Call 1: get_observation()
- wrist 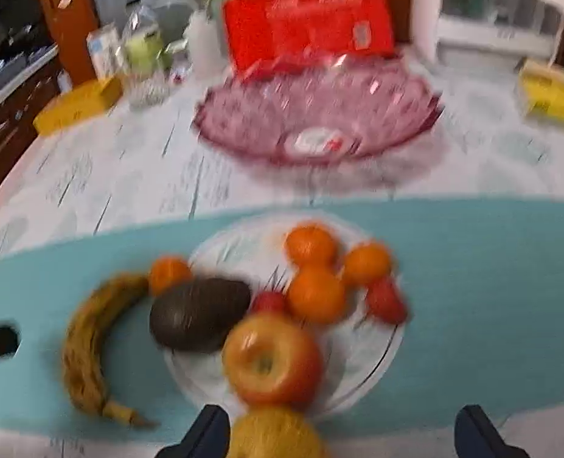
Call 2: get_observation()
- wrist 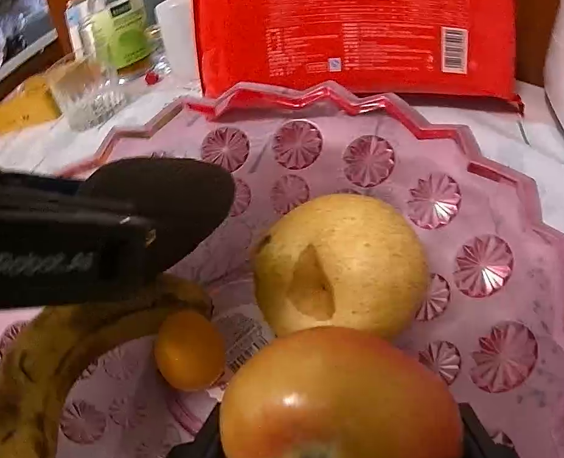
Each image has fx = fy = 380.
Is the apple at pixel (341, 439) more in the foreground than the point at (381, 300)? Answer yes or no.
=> yes
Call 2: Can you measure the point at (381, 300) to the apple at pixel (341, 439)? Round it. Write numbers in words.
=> seven centimetres
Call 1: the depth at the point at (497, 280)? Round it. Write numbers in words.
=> twenty-nine centimetres
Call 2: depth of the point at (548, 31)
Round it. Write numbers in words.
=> thirty-one centimetres
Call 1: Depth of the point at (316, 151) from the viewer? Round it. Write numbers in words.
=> forty-four centimetres
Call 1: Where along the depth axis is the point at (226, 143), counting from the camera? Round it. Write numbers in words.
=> thirty-nine centimetres
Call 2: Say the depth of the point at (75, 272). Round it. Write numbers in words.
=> eight centimetres
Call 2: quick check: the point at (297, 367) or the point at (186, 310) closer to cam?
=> the point at (297, 367)
